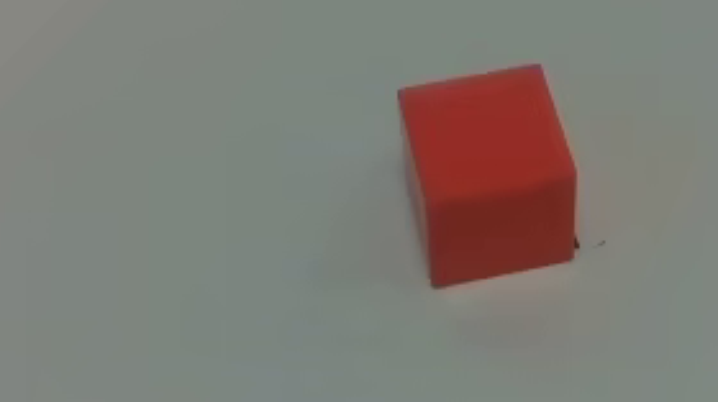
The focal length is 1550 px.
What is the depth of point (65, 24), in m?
0.51
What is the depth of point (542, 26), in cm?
49.4
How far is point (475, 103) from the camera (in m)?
0.41
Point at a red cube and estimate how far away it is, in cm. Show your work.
Position in the image: (488, 157)
Opposite edges: (473, 78), (511, 268)
Apparent size = √((511 − 473)² + (268 − 78)²) = 194 px
Physical size ≈ 5.3 cm
Distance from the camera = focal length × physical size ÷ apparent size = 1550 × 5.3 ÷ 194 = 42.3 cm
